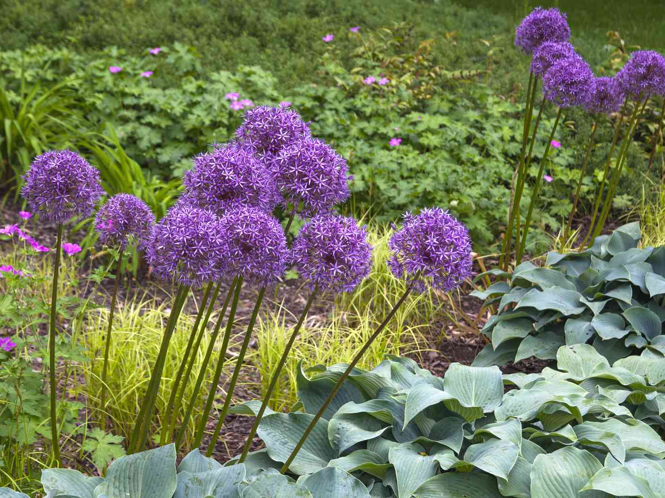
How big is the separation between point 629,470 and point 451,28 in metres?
9.59

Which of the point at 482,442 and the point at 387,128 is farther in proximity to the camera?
the point at 387,128

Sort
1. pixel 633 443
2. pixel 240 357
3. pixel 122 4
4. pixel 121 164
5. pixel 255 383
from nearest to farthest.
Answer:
pixel 240 357 < pixel 633 443 < pixel 255 383 < pixel 121 164 < pixel 122 4

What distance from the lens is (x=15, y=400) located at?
2.60 m

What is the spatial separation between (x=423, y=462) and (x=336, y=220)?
1.02m

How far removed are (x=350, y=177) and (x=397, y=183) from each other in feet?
11.1

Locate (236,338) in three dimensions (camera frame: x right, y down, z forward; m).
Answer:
(-0.60, 0.56, 4.13)

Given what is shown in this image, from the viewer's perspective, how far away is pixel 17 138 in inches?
234

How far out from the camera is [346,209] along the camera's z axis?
5503mm

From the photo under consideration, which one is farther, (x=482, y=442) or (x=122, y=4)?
(x=122, y=4)

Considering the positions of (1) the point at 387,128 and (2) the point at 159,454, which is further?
(1) the point at 387,128

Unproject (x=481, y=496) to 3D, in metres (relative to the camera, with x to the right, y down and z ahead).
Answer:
(0.53, 0.89, 2.35)

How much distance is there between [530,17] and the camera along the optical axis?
3.89 m

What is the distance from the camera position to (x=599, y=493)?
2216 millimetres

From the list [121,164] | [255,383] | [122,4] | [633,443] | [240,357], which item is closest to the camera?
[240,357]

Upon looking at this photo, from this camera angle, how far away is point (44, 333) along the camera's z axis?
4.04 m

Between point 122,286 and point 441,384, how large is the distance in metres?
2.85

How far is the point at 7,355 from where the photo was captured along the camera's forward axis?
2.79 meters

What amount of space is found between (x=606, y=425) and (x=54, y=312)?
214 centimetres

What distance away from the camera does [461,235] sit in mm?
1952

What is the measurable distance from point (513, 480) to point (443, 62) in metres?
6.93

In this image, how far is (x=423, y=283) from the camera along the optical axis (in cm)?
198

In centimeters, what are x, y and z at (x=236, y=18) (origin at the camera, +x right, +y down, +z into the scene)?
(-142, -341, 972)
